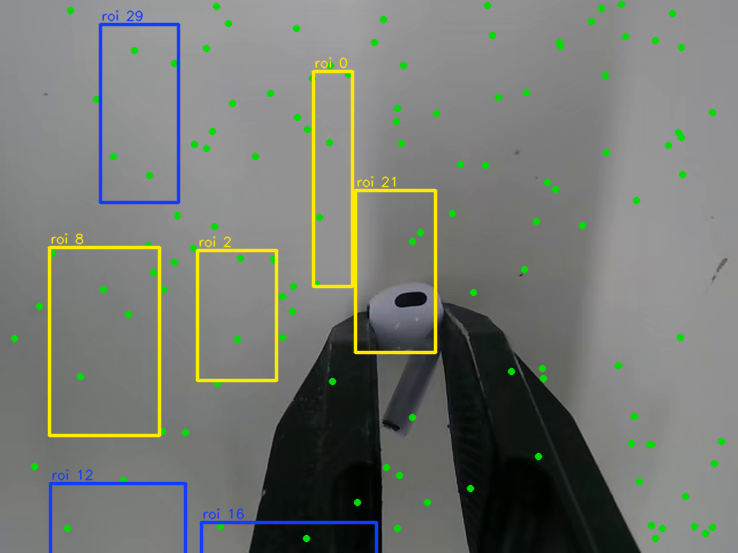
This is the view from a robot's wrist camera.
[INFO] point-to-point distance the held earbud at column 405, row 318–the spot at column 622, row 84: 69 millimeters
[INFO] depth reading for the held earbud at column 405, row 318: 91 millimeters
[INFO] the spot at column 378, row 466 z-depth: 61 millimeters
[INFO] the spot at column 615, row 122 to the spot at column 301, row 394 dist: 87 millimeters
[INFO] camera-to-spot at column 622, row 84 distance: 93 millimeters
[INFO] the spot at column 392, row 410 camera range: 96 millimeters
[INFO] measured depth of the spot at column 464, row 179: 98 millimeters
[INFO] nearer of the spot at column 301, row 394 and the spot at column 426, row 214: The spot at column 301, row 394
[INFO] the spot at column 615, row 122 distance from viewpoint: 95 millimeters
